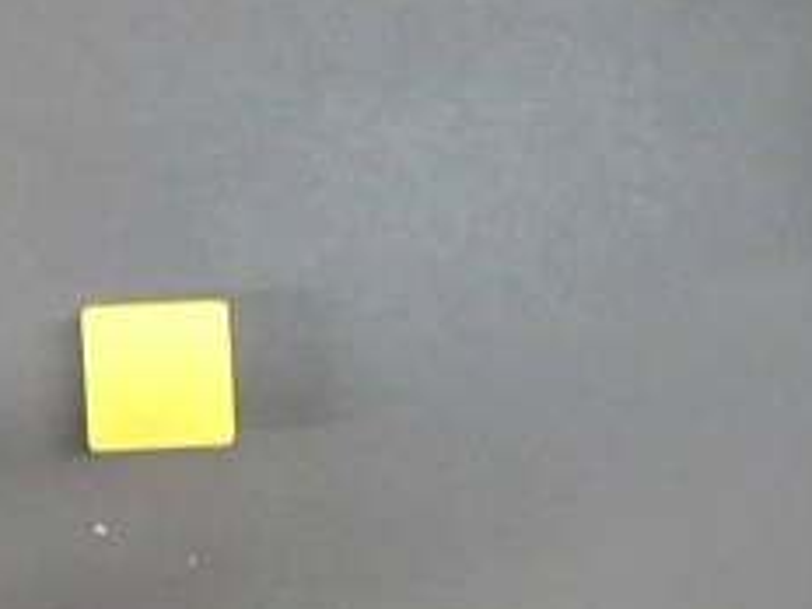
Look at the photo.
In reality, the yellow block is five centimetres wide.
